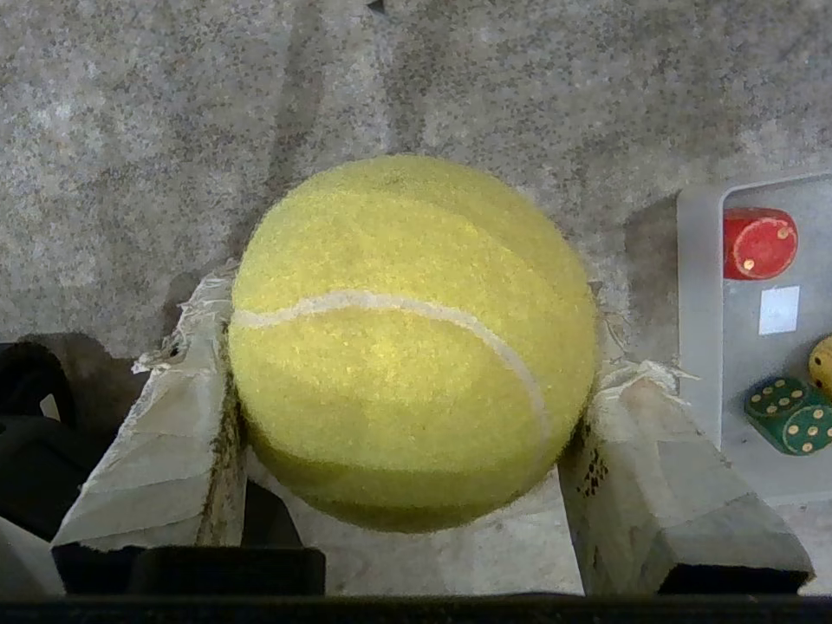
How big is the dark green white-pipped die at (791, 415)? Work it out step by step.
Physical size: about 5.8 cm
Opposite edges: (768, 441), (817, 388)
Size in pixels = sqrt((817 - 768)^2 + (441 - 388)^2) = 72 px
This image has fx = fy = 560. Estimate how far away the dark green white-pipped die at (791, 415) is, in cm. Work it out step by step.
Distance from the camera = focal length * physical size / size in pixels = 560 * 5.8 / 72 = 45.1 cm
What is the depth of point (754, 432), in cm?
50.7
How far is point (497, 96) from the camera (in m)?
0.437
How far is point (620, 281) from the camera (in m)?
0.476
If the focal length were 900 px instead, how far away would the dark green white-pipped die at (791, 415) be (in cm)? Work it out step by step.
Distance from the camera = focal length * physical size / size in pixels = 900 * 5.8 / 72 = 72.5 cm
